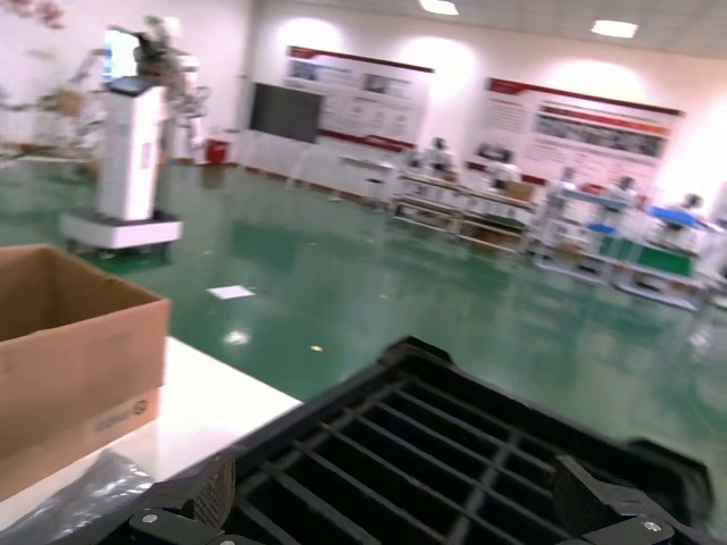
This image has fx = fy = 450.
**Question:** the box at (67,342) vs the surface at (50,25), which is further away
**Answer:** the surface at (50,25)

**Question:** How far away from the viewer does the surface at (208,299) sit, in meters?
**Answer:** approx. 2.742 m

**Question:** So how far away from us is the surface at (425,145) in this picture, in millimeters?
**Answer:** approx. 6265 mm

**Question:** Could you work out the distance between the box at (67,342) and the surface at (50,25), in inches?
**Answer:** approx. 249.8 in

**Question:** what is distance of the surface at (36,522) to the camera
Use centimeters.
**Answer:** approx. 39.6 cm

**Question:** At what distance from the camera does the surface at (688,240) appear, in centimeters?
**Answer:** approx. 503.2 cm

